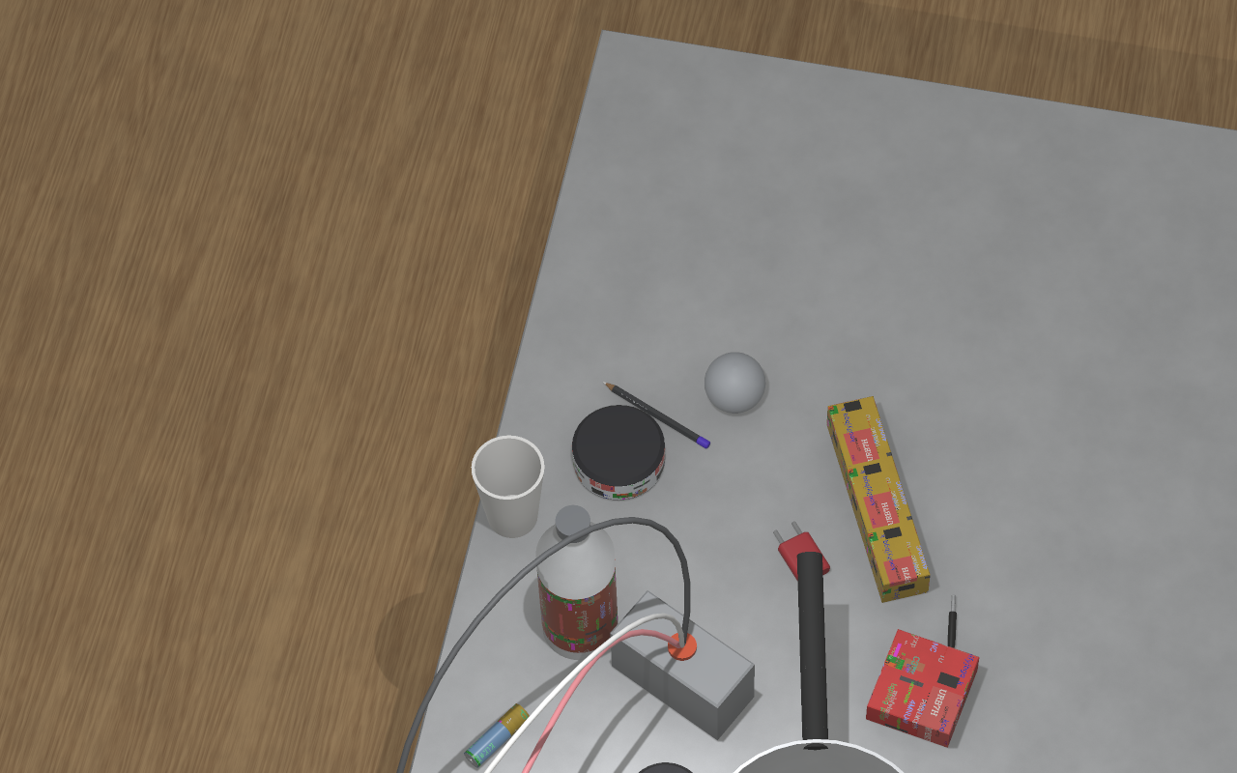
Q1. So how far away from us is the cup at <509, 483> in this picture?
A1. 3.3 meters

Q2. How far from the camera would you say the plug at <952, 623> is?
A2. 3.3 meters

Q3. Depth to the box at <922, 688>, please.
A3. 3.2 meters

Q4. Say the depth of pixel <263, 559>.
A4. 4.2 meters

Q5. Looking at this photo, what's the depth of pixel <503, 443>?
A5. 3.3 meters

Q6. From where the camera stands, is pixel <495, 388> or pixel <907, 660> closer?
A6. pixel <907, 660>

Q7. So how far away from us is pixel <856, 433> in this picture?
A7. 3.3 meters

